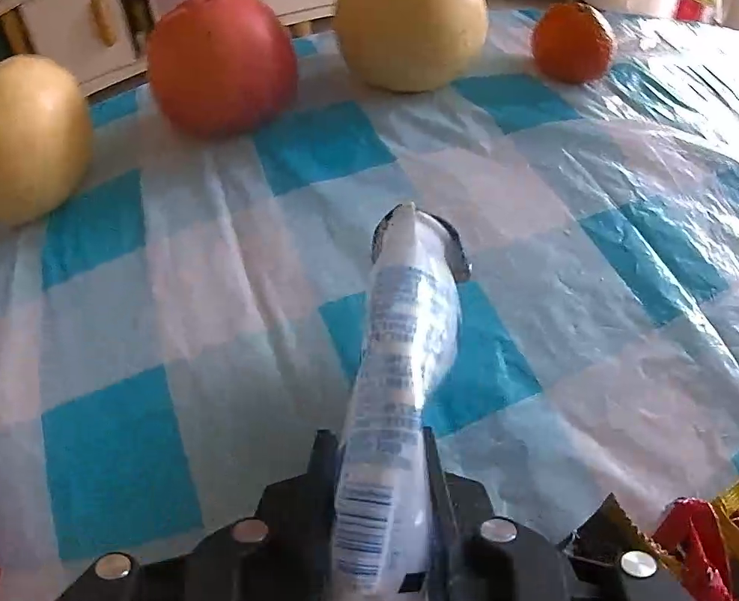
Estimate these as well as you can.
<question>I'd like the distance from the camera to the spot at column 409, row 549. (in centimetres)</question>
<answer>Looks like 7.1 centimeters.</answer>
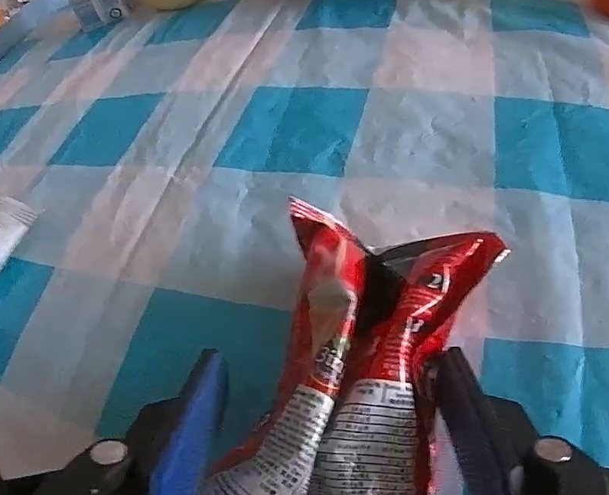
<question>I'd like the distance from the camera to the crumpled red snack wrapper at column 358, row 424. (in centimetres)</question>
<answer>Looks like 9.8 centimeters.</answer>
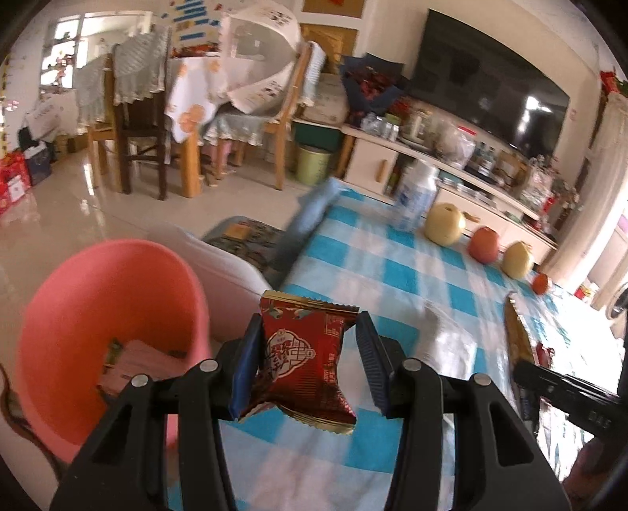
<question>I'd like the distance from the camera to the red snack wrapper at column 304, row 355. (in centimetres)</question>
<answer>Looks like 10.0 centimeters.</answer>
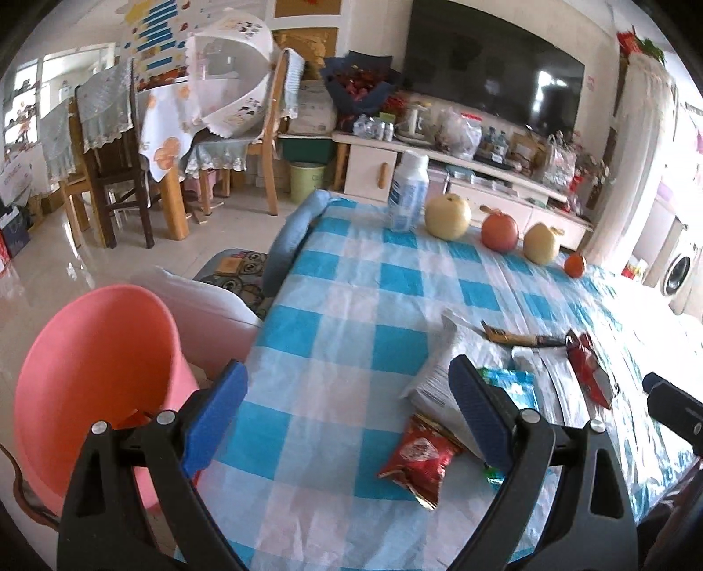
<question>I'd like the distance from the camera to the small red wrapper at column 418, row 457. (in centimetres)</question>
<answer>Looks like 14.4 centimeters.</answer>
